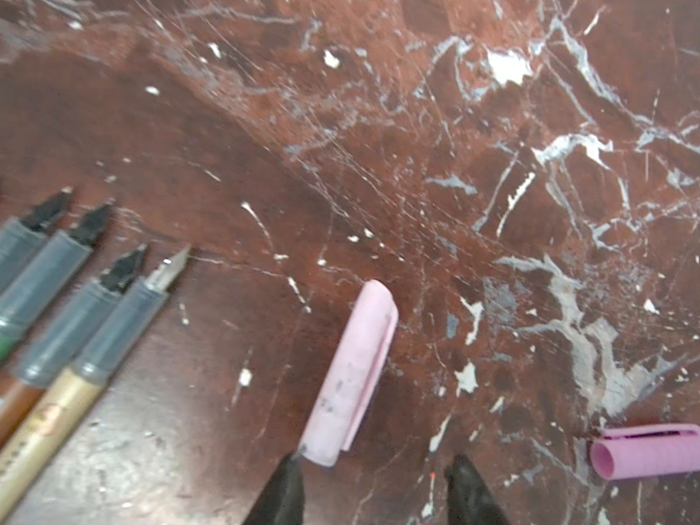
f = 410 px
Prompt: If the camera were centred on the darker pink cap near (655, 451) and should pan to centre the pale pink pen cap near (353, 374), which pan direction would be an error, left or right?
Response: right

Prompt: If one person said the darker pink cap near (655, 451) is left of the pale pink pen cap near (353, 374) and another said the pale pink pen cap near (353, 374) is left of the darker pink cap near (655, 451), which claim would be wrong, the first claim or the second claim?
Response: the first claim

